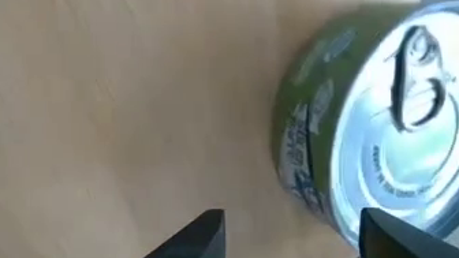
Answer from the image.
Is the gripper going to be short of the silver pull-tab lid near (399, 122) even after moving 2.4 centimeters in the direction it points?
Yes

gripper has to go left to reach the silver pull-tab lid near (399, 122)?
No

